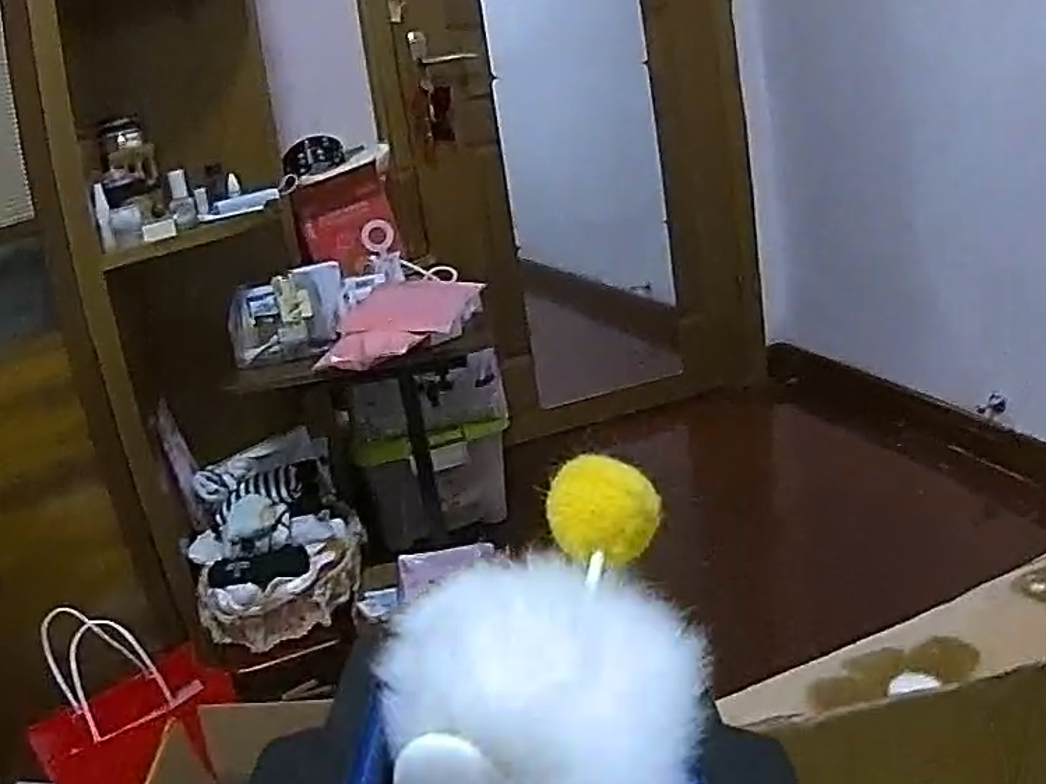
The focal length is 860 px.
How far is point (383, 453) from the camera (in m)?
1.531
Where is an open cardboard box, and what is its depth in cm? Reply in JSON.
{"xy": [955, 760], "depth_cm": 31.5}
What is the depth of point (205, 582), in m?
1.202
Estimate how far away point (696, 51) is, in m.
1.938
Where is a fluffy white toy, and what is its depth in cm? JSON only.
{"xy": [550, 760], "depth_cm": 8.8}
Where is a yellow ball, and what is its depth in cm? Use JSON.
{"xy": [602, 502], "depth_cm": 11.1}
